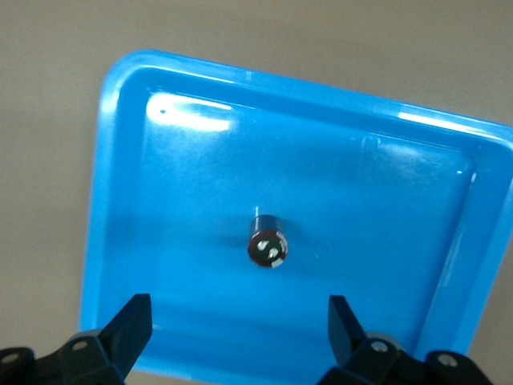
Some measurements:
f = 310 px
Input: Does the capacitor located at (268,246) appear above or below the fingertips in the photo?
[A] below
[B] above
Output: [B]
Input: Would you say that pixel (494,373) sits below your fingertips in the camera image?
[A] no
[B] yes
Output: [B]
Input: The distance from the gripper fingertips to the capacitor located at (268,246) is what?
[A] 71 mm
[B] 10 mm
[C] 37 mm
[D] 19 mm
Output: [A]
